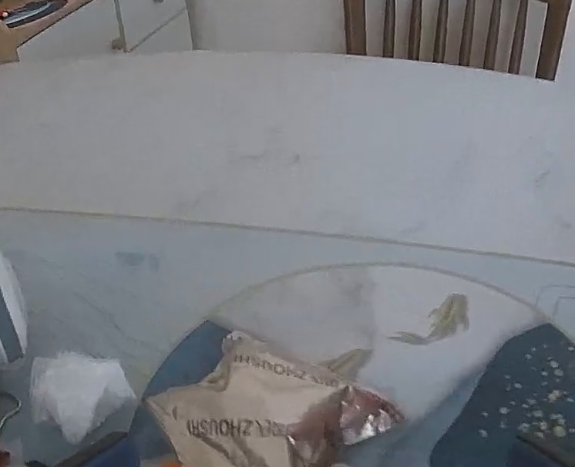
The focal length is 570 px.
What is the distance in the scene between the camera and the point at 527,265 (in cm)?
33.1

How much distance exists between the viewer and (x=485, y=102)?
19.71 inches

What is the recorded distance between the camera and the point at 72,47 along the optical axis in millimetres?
852

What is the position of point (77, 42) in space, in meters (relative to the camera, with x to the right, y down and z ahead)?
(-0.343, -0.318, 0.861)

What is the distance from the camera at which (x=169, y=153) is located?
46.3 cm

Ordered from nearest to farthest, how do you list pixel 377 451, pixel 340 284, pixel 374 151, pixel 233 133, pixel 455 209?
1. pixel 377 451
2. pixel 340 284
3. pixel 455 209
4. pixel 374 151
5. pixel 233 133

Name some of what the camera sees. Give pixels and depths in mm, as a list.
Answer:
- glossy tabletop (261, 148): 454 mm

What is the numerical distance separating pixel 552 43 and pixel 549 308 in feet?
2.841

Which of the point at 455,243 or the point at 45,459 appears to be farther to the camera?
the point at 455,243

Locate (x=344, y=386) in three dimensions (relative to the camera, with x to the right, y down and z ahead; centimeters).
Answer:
(2.4, 6.5, 23.7)

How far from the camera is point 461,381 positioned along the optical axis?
269 millimetres

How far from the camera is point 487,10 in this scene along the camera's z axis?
1046 millimetres

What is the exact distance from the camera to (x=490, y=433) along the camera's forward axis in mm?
245

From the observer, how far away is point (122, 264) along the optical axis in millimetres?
358

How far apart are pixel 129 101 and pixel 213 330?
32.7cm

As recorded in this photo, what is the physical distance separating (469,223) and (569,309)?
9.2cm

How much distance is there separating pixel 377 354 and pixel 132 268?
16.4 centimetres

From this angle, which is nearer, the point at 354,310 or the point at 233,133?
the point at 354,310
